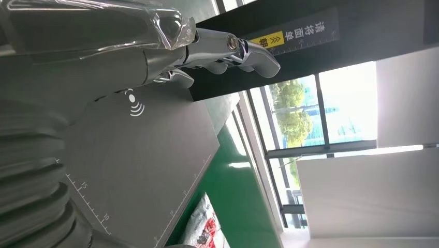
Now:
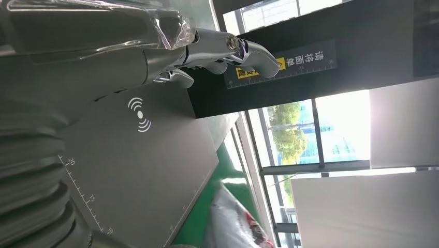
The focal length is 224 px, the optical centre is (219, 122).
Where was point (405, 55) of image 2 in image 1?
[415, 20]
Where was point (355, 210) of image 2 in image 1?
[361, 189]
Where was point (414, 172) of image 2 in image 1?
[422, 149]
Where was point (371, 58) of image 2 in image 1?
[378, 26]
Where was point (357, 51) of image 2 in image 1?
[362, 19]
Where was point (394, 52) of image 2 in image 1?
[403, 18]
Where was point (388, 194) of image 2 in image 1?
[395, 172]
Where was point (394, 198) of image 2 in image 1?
[401, 176]
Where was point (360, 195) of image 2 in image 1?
[367, 174]
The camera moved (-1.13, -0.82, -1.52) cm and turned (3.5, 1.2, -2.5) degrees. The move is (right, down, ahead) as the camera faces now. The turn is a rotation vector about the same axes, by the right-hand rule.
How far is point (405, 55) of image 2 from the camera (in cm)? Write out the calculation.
Same point in image 1: (415, 20)
Lens distortion: small
With the camera's turn undone = (415, 20) rotated by (-3.5, -1.2, 2.5) degrees = (406, 46)
Shift in y = 46 − 55 = -9 px, too small to triangulate
Estimated depth ≈ 32.7 cm
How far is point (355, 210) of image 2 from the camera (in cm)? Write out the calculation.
Same point in image 1: (361, 189)
Lens distortion: small
With the camera's turn undone = (361, 189) rotated by (-3.5, -1.2, 2.5) degrees = (354, 209)
Shift in x = 354 − 355 = -1 px, too small to triangulate
Estimated depth ≈ 179.2 cm
